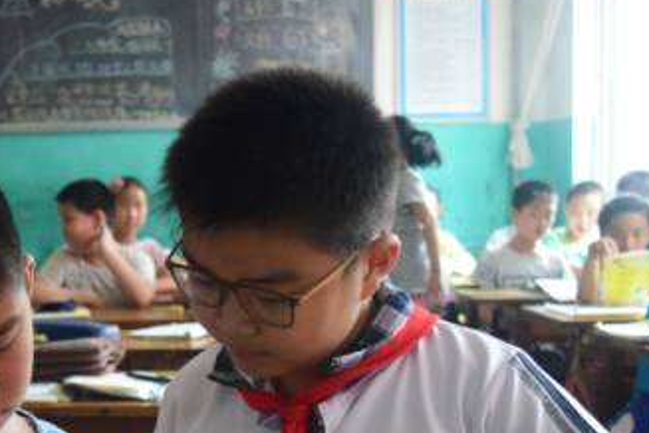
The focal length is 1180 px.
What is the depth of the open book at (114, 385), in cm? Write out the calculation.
Edge pixels: (61, 384), (165, 388)
True size ≈ 21.6 cm
Size in pixels = √((165 - 61)² + (388 - 384)²) = 104 px
Depth = focal length × true size / size in pixels = 1180 × 21.6 / 104 = 245.1 cm
